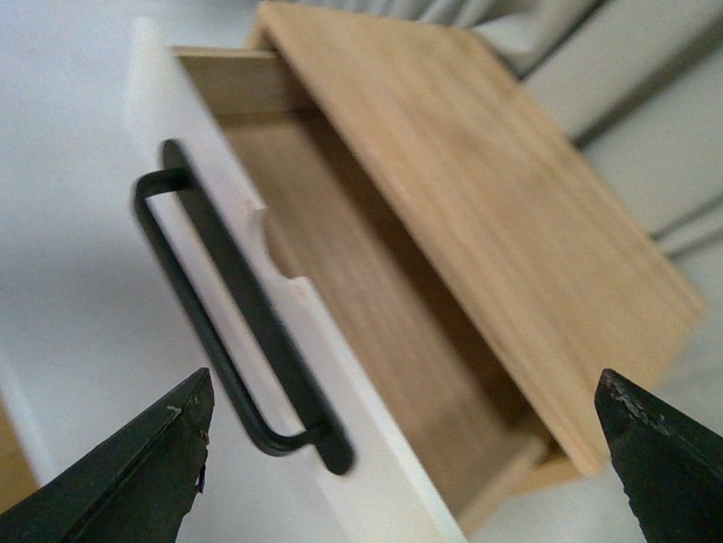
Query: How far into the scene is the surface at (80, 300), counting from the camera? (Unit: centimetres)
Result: around 35cm
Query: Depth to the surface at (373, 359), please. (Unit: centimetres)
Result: around 30cm
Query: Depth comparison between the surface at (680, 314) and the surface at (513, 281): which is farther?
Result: the surface at (680, 314)
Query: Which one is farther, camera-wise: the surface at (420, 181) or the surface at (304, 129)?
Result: the surface at (304, 129)
